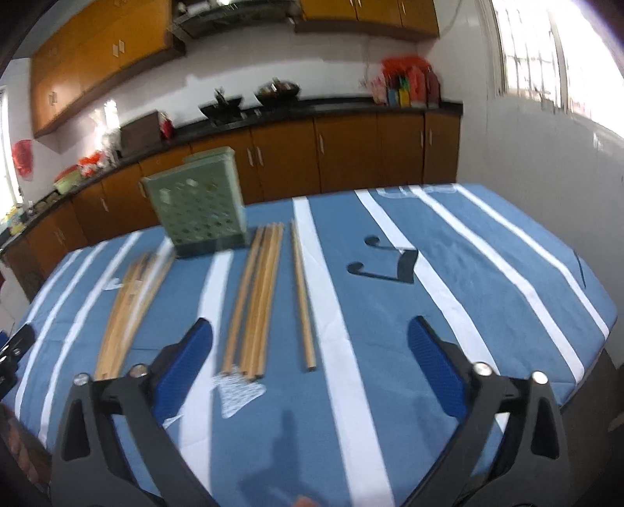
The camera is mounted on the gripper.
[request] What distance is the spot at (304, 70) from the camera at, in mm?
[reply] I'd say 1499 mm.
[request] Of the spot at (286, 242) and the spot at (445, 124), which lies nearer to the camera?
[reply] The nearer one is the spot at (286, 242).
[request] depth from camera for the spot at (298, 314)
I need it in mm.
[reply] Looks like 244 mm.
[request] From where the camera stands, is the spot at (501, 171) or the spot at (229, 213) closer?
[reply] The spot at (229, 213).
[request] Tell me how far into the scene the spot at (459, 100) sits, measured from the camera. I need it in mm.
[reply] I'd estimate 1306 mm.
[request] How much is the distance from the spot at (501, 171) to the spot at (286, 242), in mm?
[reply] They're about 1659 mm apart.
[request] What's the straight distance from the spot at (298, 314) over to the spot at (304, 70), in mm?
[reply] It comes to 1980 mm.
